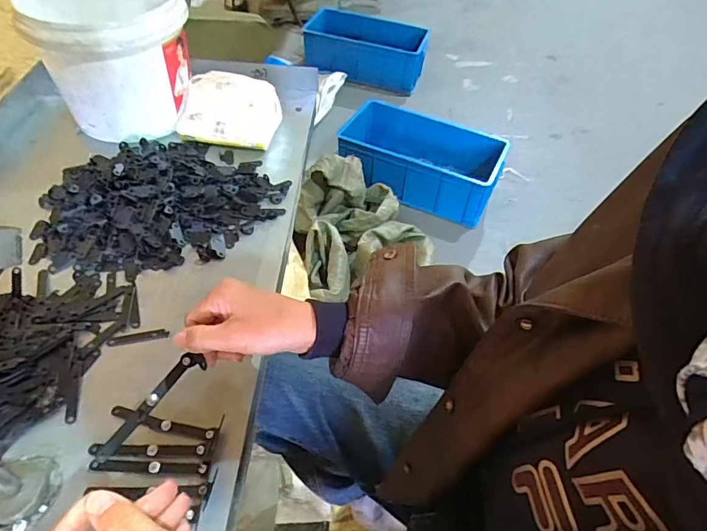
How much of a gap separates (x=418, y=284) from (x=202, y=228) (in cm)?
26.9

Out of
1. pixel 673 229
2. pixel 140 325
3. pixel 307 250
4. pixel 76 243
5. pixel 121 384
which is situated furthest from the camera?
pixel 307 250

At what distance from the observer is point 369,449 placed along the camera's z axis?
55.1 centimetres

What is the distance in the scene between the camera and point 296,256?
1.438 meters

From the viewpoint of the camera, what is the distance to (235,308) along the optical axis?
34.5 centimetres

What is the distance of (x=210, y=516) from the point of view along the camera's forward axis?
1.094 ft

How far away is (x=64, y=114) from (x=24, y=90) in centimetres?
7.0

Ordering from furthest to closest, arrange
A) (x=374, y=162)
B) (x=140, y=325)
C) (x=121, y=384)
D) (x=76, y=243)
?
(x=374, y=162)
(x=76, y=243)
(x=140, y=325)
(x=121, y=384)

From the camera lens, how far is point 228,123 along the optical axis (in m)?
0.594

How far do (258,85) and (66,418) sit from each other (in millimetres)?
426

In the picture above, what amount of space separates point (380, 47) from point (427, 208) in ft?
3.723

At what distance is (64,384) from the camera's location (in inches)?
15.28

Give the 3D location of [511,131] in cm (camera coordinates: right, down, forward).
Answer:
(75.9, -64.3, 220.1)

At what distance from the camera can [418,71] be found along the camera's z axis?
8.379 feet

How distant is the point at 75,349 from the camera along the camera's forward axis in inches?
15.99

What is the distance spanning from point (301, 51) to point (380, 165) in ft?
4.176

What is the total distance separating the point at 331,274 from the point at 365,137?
0.641 metres

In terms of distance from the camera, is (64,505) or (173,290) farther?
(173,290)

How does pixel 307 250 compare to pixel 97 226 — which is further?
pixel 307 250

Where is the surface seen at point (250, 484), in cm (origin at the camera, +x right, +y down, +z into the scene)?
(-21.2, 45.2, 94.9)

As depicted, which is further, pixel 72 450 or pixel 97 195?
pixel 97 195

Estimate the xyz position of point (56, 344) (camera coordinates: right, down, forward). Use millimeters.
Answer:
(-261, 70, 404)

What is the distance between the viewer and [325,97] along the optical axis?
222.9 cm
